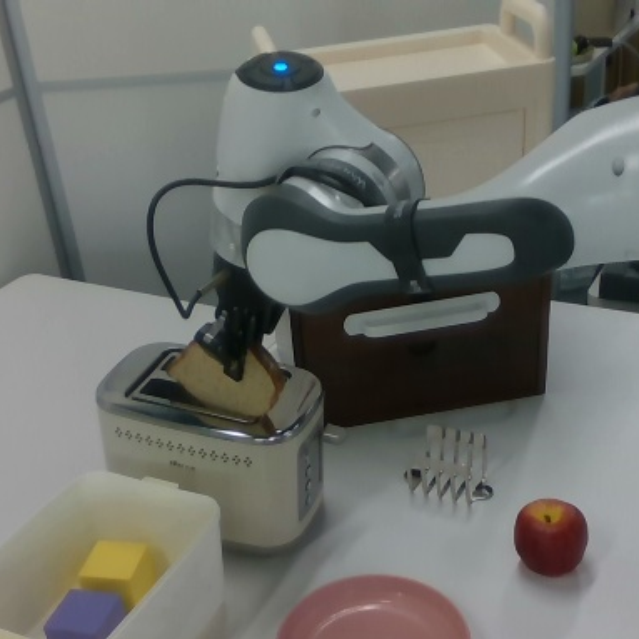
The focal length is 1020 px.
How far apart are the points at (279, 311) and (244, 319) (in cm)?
6.7
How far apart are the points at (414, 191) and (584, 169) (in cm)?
18.8
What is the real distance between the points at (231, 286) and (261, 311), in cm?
7.4
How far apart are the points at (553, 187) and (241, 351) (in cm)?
43.5
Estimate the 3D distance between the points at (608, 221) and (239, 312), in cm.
40.5
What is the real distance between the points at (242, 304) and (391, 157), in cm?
22.0
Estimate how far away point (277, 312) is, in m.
1.047
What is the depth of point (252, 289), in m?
0.938
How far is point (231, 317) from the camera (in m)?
0.968
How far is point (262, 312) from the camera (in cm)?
101.0
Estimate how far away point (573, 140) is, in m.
0.676
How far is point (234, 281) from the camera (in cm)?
93.7
